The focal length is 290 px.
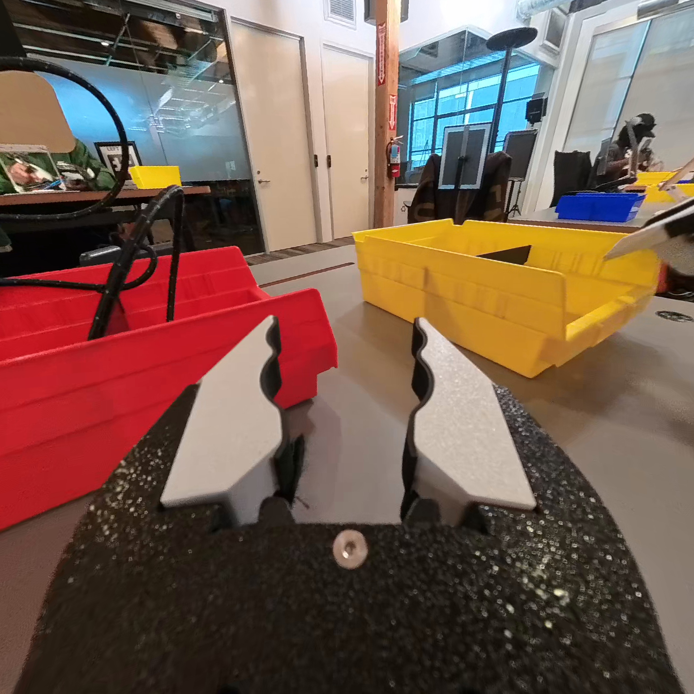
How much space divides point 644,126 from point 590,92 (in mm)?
3364

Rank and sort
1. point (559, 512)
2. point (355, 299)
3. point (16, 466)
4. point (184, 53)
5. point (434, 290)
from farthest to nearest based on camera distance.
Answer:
point (184, 53) → point (355, 299) → point (434, 290) → point (16, 466) → point (559, 512)

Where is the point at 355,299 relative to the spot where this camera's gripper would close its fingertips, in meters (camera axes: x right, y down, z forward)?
(0.013, -0.063, 0.323)

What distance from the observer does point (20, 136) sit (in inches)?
42.48

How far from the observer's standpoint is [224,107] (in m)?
3.307

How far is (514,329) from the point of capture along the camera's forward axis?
26.3cm

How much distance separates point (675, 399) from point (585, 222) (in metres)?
1.476

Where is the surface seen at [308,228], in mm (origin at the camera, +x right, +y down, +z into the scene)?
(-595, -1846, 4541)

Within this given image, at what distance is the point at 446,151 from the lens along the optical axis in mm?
1684

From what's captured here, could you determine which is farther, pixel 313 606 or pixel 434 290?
pixel 434 290

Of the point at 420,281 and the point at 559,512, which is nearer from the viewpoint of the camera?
the point at 559,512

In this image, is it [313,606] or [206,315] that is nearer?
[313,606]

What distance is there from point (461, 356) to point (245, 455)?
77mm

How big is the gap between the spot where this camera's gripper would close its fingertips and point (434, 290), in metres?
0.203

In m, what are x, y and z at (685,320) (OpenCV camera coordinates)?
(0.424, -0.034, 0.364)

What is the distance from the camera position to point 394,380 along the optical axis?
0.922ft

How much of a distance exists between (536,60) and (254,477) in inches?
283.44

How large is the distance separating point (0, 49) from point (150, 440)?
1.712 m

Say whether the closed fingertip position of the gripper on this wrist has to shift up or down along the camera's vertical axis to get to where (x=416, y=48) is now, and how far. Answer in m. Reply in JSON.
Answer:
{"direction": "up", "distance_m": 4.108}

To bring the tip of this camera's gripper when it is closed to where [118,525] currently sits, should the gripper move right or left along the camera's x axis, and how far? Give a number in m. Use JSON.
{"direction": "left", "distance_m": 0.044}

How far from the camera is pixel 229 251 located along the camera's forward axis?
0.349 m

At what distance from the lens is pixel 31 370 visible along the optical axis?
135 mm

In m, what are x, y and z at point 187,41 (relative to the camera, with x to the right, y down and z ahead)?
(-1.598, -3.064, 2.922)

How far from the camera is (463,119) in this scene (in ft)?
15.969

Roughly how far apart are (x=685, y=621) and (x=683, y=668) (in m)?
0.020

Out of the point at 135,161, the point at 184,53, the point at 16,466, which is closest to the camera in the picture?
the point at 16,466

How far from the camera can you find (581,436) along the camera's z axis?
0.213 metres
